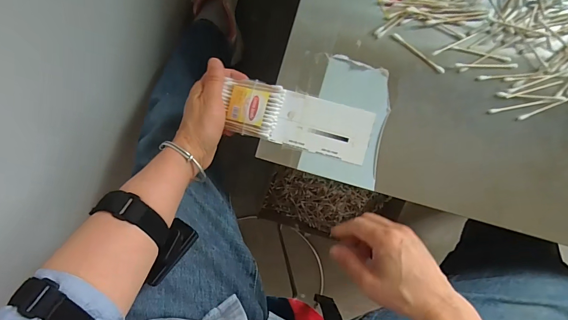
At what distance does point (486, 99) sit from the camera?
1.374ft

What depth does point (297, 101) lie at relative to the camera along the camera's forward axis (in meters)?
0.407

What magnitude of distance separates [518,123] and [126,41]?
0.784m

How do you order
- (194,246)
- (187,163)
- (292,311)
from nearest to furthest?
1. (187,163)
2. (194,246)
3. (292,311)

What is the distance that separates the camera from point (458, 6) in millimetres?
408

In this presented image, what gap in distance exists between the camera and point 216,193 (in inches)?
17.88

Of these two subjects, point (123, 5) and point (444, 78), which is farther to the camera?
point (123, 5)

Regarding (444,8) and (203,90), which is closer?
(203,90)

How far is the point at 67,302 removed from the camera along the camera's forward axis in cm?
24.3

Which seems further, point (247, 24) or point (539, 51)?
point (247, 24)

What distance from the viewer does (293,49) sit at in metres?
0.404

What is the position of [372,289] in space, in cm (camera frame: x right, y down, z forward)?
(8.4, 12.6, 33.7)

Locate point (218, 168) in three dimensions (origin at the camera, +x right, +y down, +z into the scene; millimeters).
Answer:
(-173, 22, 879)

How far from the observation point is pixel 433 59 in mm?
408

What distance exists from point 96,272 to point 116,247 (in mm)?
25

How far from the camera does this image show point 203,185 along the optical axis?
452mm

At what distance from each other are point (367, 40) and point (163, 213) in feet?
0.971

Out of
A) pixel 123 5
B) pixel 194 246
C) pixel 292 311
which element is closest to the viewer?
pixel 194 246

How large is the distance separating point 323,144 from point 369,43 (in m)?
0.126

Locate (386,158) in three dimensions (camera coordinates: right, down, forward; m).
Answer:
(0.119, -0.001, 0.417)

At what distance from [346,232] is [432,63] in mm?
216

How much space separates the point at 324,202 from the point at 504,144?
473mm

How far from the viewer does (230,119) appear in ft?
1.311
